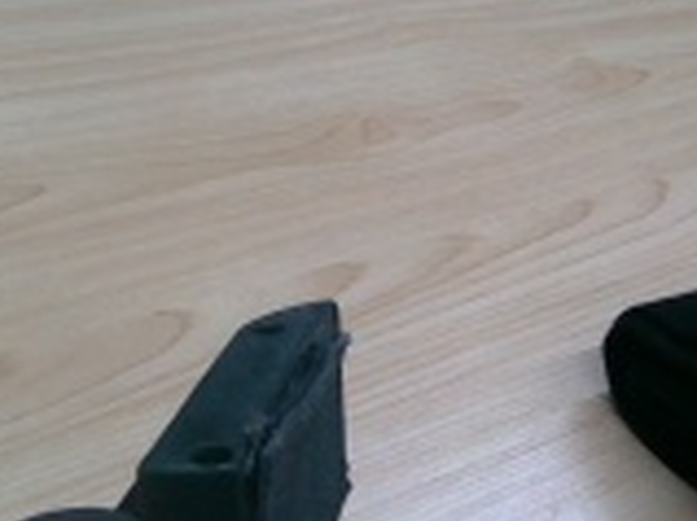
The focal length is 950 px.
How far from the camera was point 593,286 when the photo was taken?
0.271 meters

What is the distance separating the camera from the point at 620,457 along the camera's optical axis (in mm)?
224

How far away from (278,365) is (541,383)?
0.166m

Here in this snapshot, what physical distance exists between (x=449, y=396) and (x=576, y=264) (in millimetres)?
70

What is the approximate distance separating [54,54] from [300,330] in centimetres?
26.9

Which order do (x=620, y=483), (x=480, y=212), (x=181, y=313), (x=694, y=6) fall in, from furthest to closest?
(x=694, y=6)
(x=480, y=212)
(x=181, y=313)
(x=620, y=483)

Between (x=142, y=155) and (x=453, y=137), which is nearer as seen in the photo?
(x=142, y=155)

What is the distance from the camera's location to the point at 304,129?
1.041 ft

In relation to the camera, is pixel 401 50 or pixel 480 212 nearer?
pixel 480 212

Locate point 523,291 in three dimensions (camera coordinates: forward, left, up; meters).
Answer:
(0.268, -0.050, -0.009)

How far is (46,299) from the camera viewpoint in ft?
0.815

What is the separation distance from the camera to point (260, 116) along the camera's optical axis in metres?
0.320

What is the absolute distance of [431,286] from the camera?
265 mm

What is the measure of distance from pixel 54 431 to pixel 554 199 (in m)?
0.166

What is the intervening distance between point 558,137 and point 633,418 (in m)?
0.133

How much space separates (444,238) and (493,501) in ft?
0.304

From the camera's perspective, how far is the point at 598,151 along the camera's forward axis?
1.073ft

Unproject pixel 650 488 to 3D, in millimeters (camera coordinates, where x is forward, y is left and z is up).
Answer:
(218, -72, -54)

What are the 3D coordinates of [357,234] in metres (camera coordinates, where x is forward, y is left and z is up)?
(0.280, -0.004, 0.007)

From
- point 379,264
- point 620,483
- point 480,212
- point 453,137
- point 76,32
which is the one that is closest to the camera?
point 620,483

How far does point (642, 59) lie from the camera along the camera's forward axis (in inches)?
15.02

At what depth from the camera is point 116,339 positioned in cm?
24.0

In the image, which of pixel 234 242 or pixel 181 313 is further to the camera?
pixel 234 242
